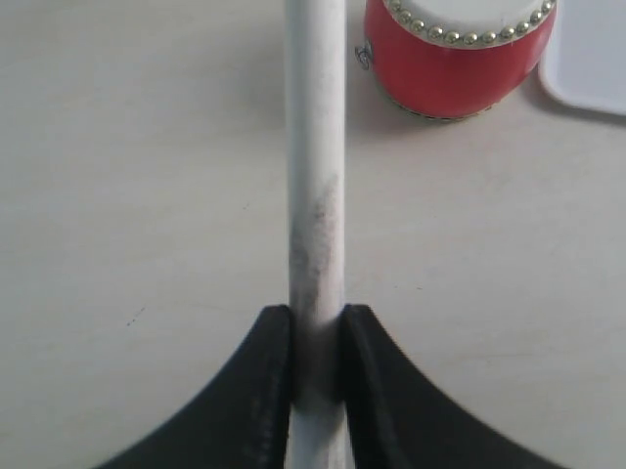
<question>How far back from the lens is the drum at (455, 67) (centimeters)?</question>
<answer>About 33.1 centimeters</answer>
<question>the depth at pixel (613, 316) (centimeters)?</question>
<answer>About 33.8 centimeters</answer>
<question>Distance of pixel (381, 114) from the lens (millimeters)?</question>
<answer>About 409 millimeters</answer>
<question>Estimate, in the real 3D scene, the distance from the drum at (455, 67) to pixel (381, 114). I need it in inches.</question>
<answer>About 3.5 inches</answer>
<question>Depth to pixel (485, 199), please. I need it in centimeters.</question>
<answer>About 37.6 centimeters</answer>
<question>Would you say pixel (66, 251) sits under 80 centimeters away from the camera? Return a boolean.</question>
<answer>True</answer>
